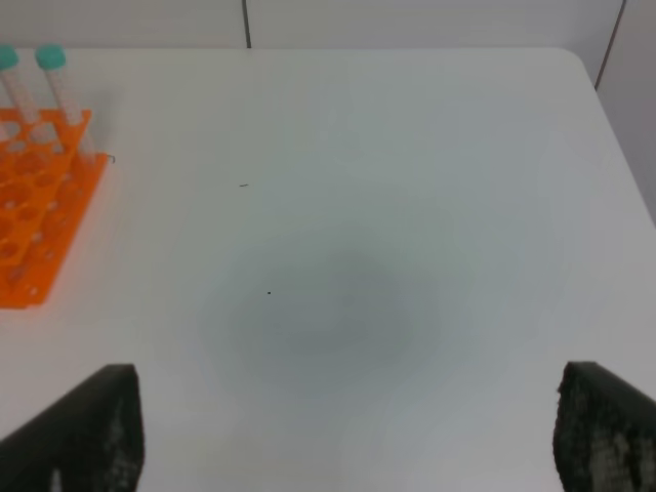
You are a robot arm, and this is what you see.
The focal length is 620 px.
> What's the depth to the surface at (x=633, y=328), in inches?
Its depth is about 17.7 inches.
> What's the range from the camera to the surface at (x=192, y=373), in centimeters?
Its depth is about 42.1 centimeters.
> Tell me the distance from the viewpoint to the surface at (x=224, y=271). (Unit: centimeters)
Close to 48.2 centimeters.
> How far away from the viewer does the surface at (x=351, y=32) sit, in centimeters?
Somewhere near 68.9 centimeters.
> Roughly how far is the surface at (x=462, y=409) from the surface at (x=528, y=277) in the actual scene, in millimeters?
Somewhere around 129 millimeters.
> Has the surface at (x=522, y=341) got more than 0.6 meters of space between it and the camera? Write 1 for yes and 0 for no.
0
